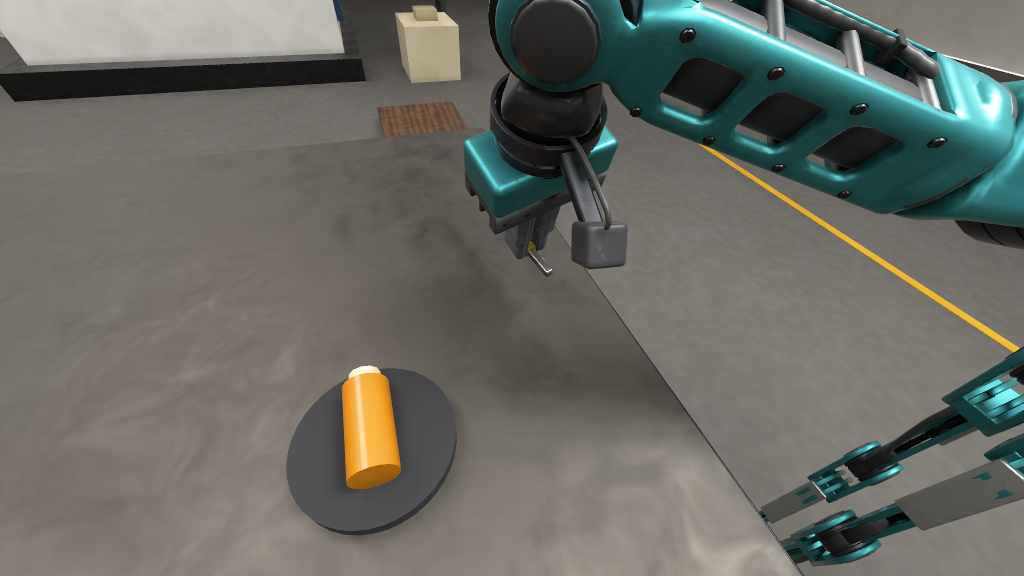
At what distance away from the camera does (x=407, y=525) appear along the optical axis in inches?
10.04

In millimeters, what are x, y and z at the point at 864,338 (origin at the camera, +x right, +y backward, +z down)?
(1408, -1507, 202)

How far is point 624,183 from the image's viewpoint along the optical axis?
2282 mm

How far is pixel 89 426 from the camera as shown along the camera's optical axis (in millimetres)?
291

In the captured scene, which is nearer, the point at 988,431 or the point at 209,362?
the point at 209,362

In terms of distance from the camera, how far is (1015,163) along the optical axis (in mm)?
164

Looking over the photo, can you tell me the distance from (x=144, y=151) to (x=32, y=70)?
138.3 centimetres

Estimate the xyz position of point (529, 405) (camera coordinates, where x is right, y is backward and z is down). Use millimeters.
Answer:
(15, -320, 100)

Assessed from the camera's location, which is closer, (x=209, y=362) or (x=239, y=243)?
(x=209, y=362)

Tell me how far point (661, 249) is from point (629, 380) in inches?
65.07

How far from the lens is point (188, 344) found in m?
0.347

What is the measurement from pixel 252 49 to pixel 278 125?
1.038m

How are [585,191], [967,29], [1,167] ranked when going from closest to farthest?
[585,191], [1,167], [967,29]

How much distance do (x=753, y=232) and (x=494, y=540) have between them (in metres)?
2.205

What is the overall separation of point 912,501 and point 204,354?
857 millimetres

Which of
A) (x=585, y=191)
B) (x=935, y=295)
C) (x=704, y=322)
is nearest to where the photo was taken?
(x=585, y=191)

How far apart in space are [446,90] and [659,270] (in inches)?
100.53

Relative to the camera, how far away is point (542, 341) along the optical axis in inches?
14.50

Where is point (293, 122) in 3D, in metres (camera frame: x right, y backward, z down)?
(-1.545, -2.667, -1.170)

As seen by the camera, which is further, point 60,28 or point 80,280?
point 60,28

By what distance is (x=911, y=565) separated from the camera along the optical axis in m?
0.974

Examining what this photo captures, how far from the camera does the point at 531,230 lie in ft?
1.056

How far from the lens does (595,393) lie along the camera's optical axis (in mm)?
331
